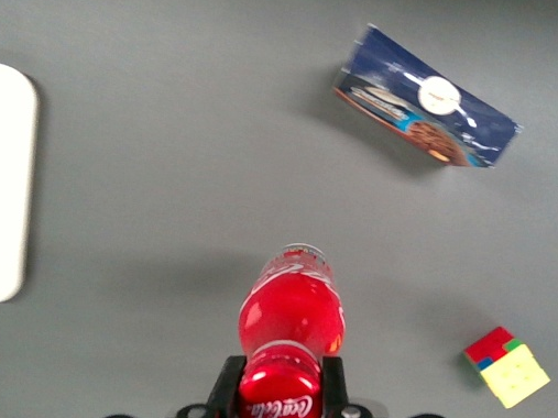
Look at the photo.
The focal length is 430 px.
**Toward which side of the frame must the coke bottle be moved to get to the dark blue box at pixel (x=427, y=98)? Say left or right.**
right

**Estimate the width of the colour cube at pixel (x=509, y=366): is it below 11 cm?**
yes

**Which way across the photo must the coke bottle be dragged so that it reaches the colour cube at pixel (x=509, y=366)? Answer right or left.**
right

**Imagine the robot picked up the dark blue box at pixel (x=427, y=98) and placed it at the coke bottle. Would it have moved the object closer to the camera or farther from the camera?**
closer

